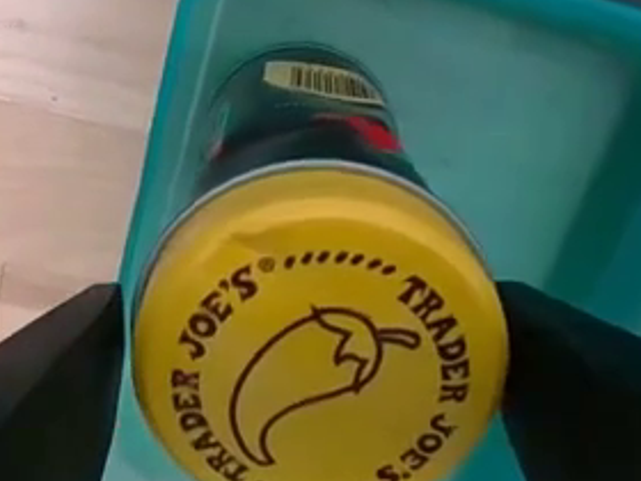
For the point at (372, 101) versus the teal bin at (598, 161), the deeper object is the teal bin at (598, 161).
